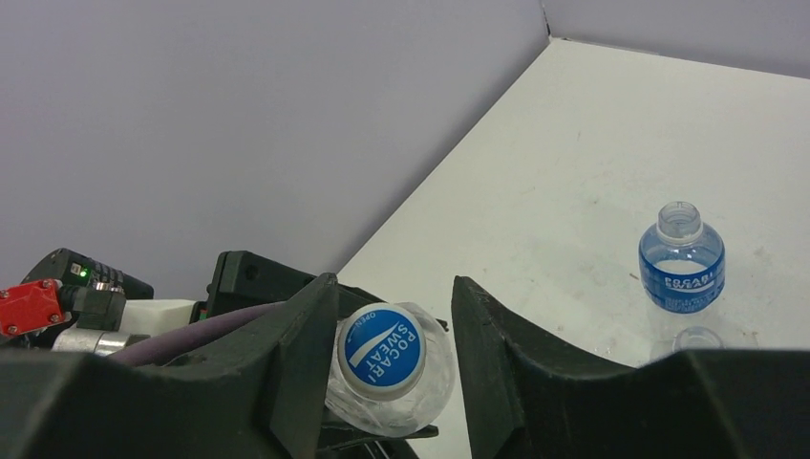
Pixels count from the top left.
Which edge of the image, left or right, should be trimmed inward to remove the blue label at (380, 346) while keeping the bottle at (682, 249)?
Left

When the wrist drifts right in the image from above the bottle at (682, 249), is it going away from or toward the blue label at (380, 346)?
Away from

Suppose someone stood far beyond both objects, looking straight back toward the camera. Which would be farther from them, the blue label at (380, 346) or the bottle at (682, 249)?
The blue label

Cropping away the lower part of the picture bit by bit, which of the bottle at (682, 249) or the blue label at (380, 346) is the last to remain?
The bottle

